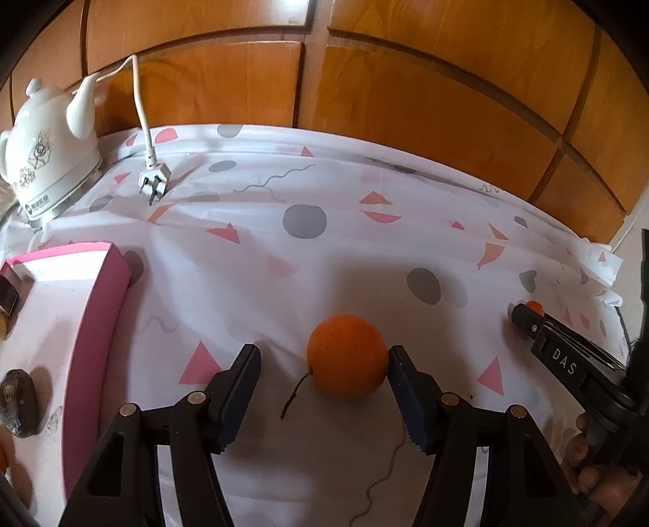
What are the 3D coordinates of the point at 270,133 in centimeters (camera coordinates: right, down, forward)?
(-5.9, -17.0, 24.4)

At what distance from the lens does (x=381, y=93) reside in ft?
0.74

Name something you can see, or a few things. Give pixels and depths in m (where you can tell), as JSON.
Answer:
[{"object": "wooden panelled wall", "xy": [406, 101], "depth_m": 0.230}, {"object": "orange", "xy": [347, 357], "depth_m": 0.097}, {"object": "tomato", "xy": [534, 306], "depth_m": 0.159}, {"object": "white kettle", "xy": [45, 158]}, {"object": "pink-rimmed tray", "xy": [97, 308]}, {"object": "dark fruit", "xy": [16, 397]}]

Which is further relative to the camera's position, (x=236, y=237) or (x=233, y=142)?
(x=233, y=142)

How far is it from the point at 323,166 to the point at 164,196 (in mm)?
167

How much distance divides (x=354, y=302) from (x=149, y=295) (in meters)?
0.13

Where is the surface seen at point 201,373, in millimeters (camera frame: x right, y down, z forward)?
(-62, 47, 112)

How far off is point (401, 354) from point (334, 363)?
0.094 feet

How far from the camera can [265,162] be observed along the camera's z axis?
0.24 metres

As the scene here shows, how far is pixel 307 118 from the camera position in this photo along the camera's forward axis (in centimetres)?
26.3

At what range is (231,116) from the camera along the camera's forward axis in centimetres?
25.7

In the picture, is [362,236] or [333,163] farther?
[333,163]

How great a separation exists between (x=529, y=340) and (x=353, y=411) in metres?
0.18

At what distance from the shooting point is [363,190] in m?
0.24

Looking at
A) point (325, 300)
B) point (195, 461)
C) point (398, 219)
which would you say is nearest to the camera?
point (195, 461)

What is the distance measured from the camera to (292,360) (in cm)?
12.6

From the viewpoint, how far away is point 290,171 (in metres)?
0.23

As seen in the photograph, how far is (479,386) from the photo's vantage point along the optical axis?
0.13m
